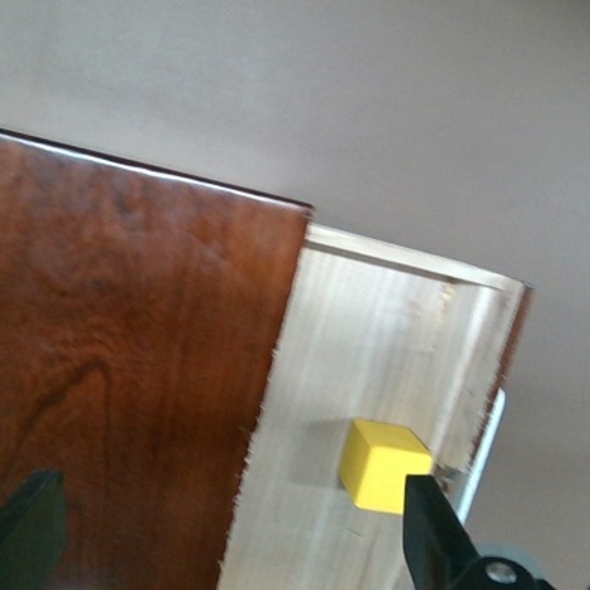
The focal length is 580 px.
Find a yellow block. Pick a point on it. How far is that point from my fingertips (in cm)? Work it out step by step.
Where the fingertips would meet: at (235, 486), depth ≈ 16.4 cm
Yellow block: at (384, 454), depth ≈ 40.9 cm
Forward = object depth - fingertip depth = 40.9 - 16.4 = 24.5 cm
Right of the fingertips ≈ 9.0 cm
Down from the fingertips ≈ 7.0 cm
Straight-line distance = √(forward² + right² + down²) = √(24.5² + 9.0² + 7.0²) = 27.0 cm
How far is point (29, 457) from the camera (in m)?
0.333
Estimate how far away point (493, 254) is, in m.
0.567
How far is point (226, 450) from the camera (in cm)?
34.6
